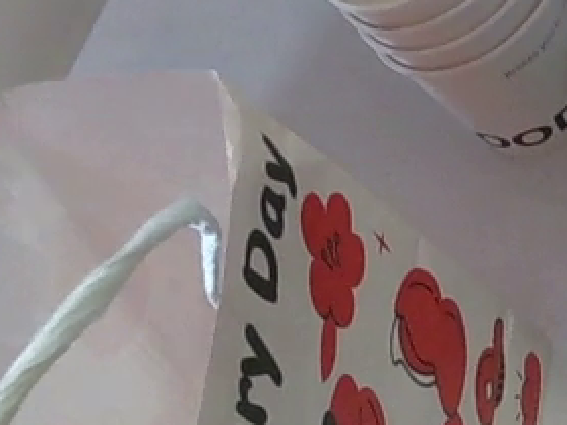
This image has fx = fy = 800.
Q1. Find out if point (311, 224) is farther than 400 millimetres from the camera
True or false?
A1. false

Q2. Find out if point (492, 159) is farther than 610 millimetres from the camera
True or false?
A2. false

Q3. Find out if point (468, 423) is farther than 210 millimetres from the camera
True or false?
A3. true

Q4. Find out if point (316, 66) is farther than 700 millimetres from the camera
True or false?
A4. false

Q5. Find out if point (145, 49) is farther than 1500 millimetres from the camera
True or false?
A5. false

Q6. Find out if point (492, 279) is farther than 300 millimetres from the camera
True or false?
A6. true

